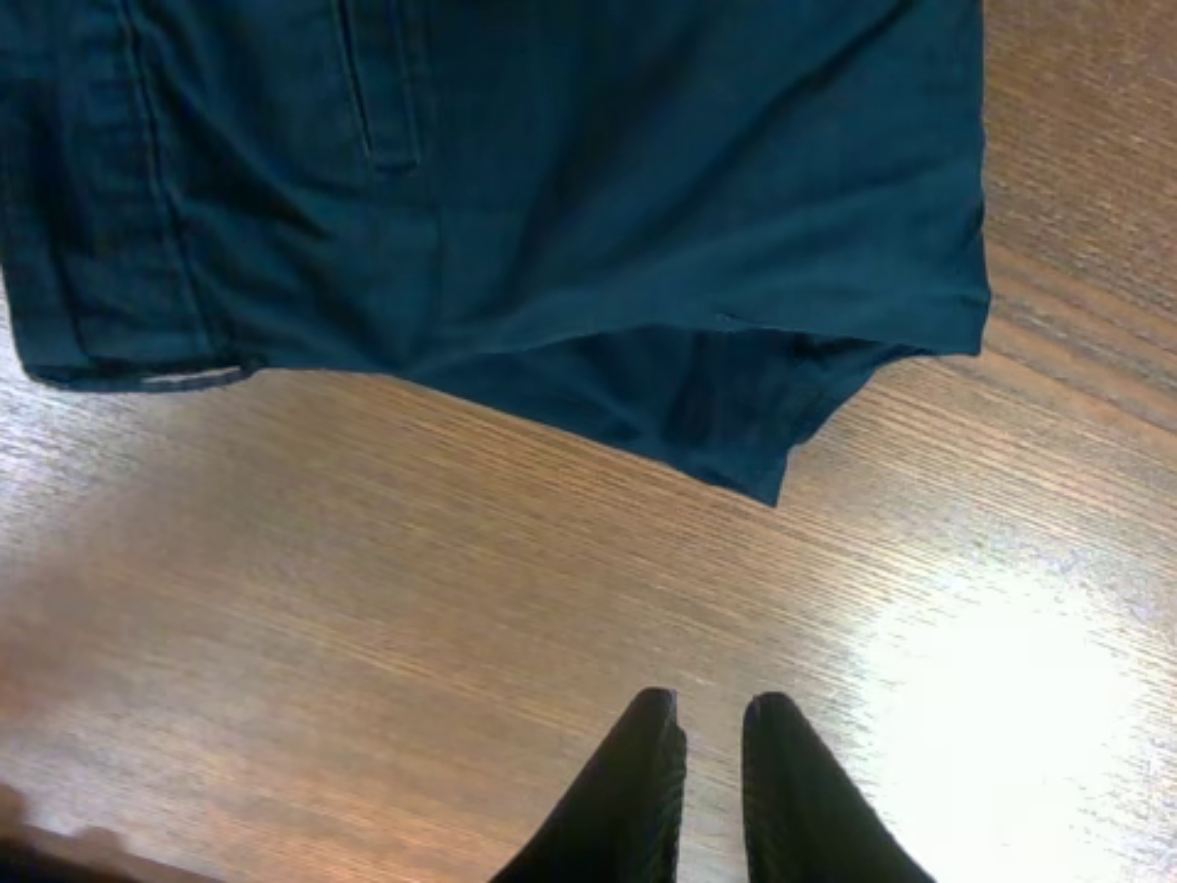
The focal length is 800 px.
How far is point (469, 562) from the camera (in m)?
0.265
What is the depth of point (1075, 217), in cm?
22.0
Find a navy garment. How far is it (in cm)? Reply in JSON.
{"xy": [604, 212], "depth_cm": 21.5}
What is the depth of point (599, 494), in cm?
25.4
